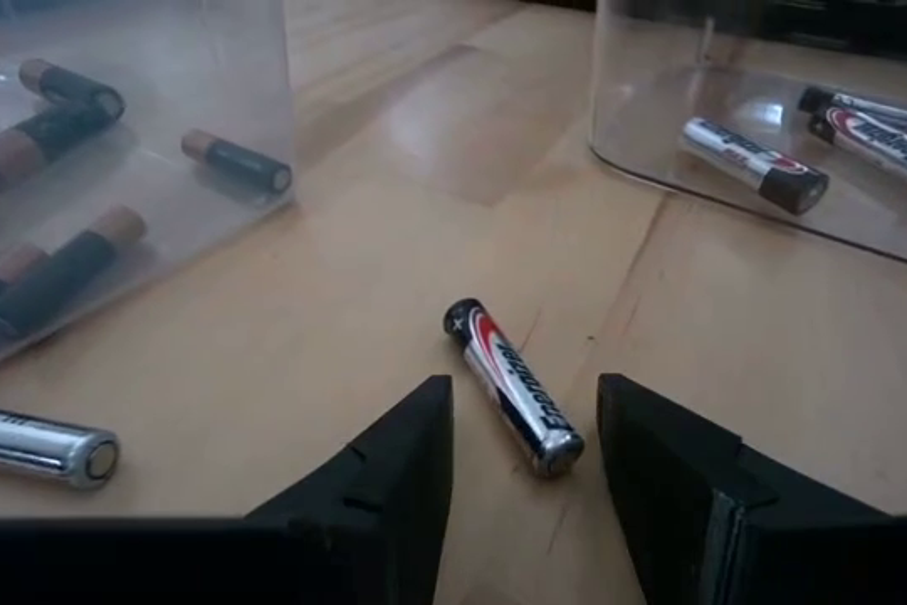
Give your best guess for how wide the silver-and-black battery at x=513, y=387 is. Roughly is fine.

1cm.

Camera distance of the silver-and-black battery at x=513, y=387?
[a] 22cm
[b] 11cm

b

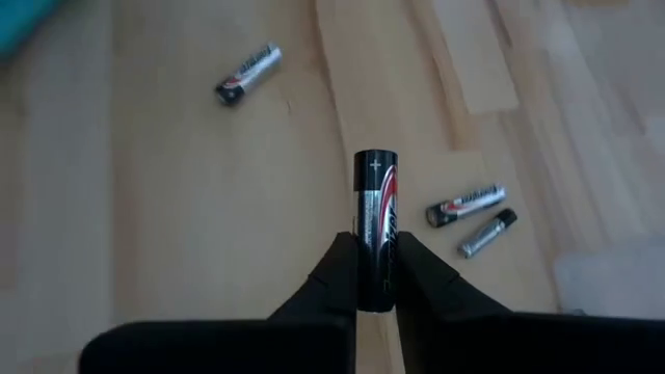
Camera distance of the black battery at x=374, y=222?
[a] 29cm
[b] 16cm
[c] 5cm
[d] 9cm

d

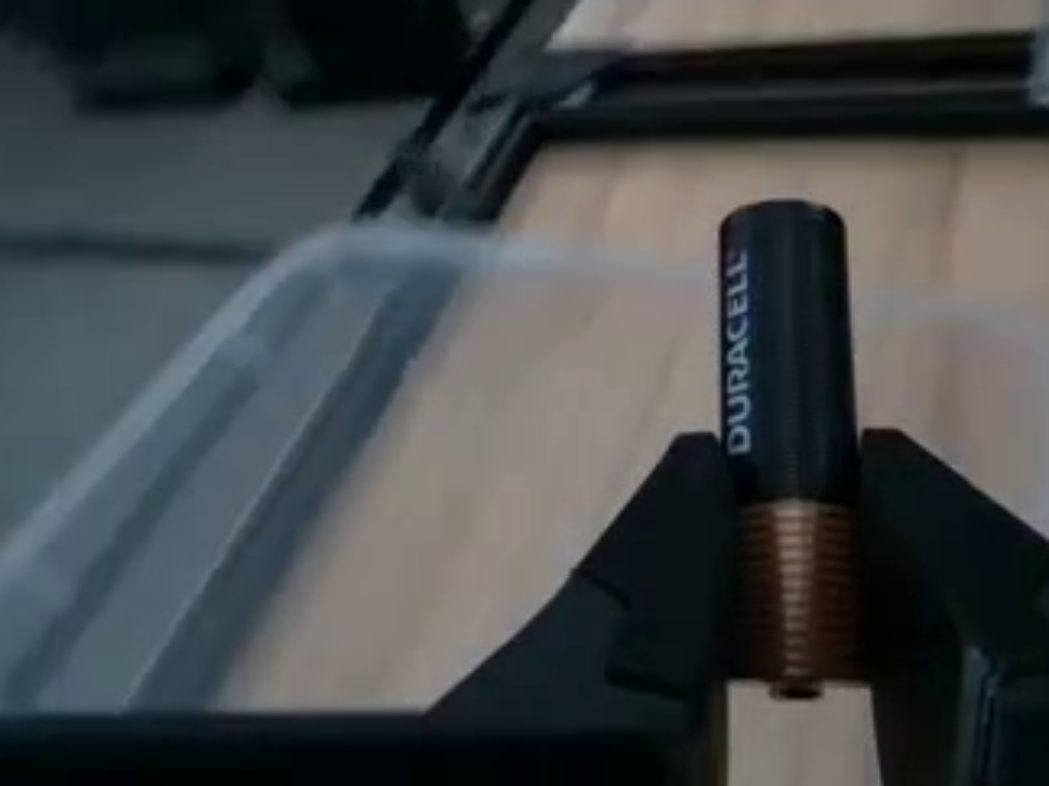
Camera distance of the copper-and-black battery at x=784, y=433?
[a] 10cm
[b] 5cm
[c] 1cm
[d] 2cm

a

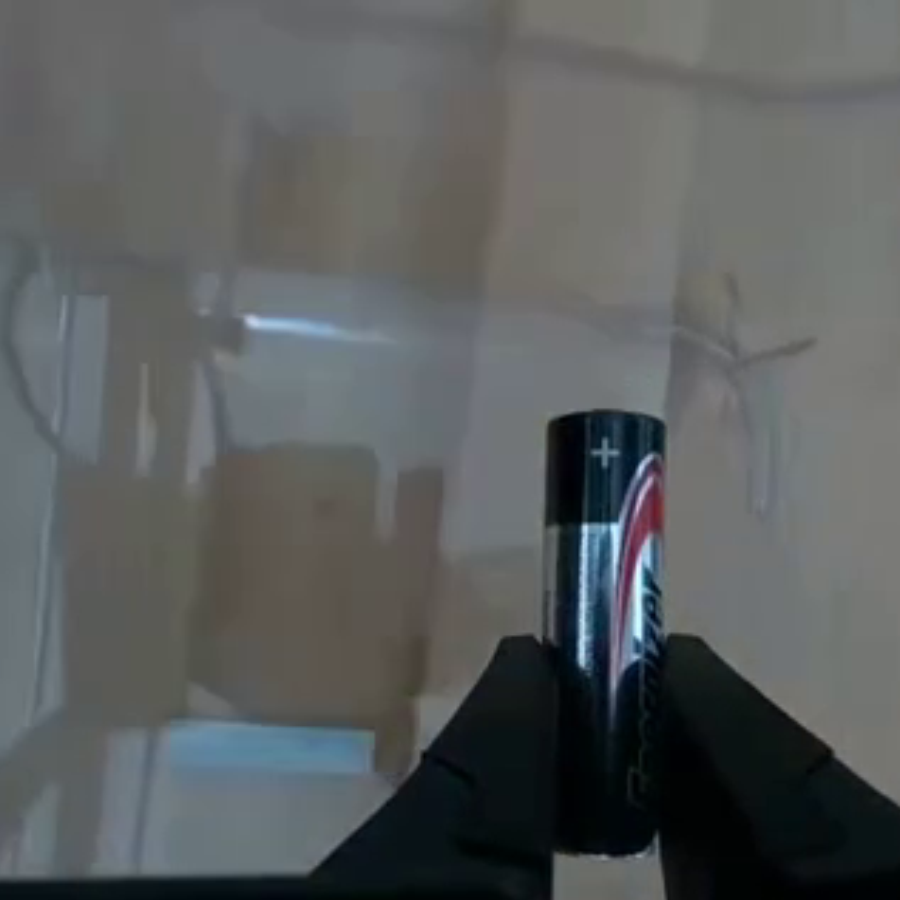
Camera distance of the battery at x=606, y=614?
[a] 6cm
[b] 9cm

b

